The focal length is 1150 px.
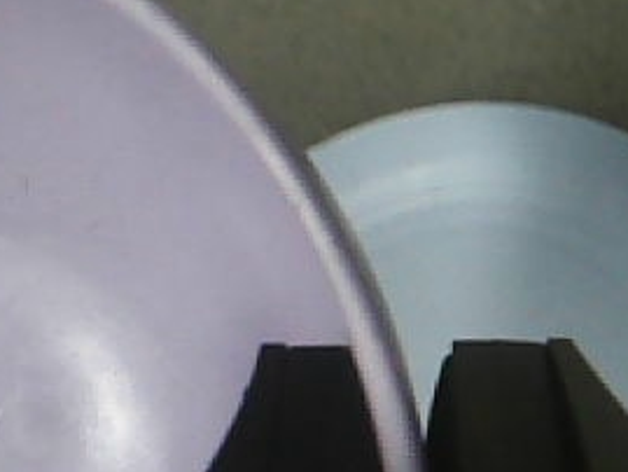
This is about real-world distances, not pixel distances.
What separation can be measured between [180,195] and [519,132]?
253 mm

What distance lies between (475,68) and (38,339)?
30.3cm

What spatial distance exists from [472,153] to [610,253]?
6.1 centimetres

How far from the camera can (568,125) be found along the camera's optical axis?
0.375m

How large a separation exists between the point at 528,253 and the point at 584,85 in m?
0.081

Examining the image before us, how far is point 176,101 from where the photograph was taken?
0.138m

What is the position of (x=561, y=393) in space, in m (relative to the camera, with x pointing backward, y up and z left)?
(-0.104, -0.014, -0.022)

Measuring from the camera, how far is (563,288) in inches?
14.25

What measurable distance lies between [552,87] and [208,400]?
293 mm

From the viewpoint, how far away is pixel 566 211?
1.206 feet

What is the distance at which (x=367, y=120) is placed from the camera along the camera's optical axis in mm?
451

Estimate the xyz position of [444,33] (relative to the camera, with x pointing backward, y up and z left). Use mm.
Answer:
(-455, 80, -52)

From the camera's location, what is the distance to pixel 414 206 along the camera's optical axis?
39.6 cm

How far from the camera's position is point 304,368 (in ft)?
0.361

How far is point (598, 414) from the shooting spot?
9.9 cm

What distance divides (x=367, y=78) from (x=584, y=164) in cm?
12.0

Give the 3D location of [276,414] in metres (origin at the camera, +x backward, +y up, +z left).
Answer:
(-0.103, -0.015, 0.003)

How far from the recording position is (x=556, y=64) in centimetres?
42.5
